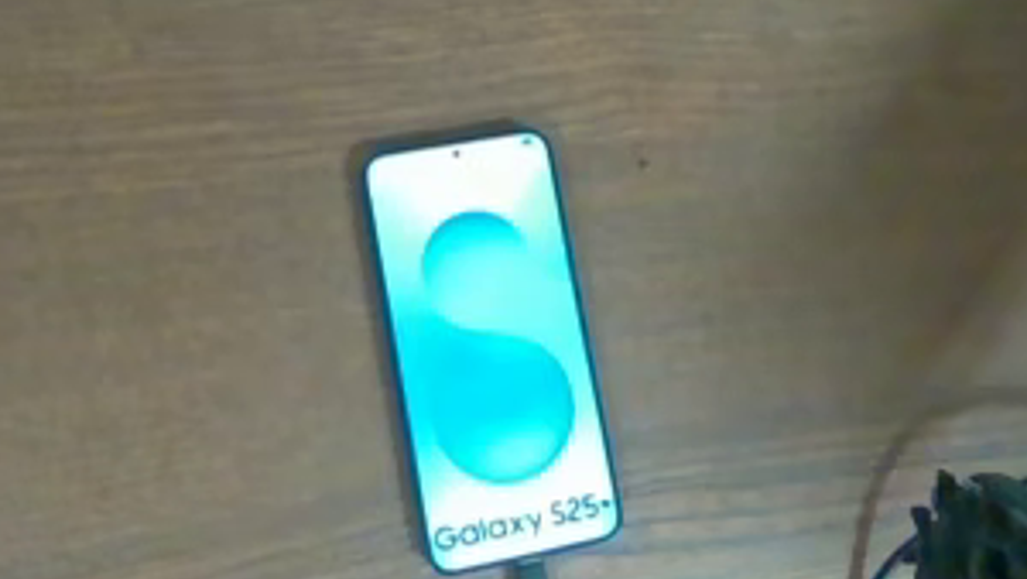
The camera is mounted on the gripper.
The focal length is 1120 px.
Question: I'm curious how wide the phone at (504, 419) is. Answer in centimeters. Return JSON.
Answer: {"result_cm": 7.4}

Question: Estimate the distance from the camera to the phone at (504, 419). Answer in centimeters. Return JSON.
Answer: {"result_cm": 41.8}

Question: How long is the phone at (504, 419) in actual size, in centimeters? Return JSON.
Answer: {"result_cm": 15.8}

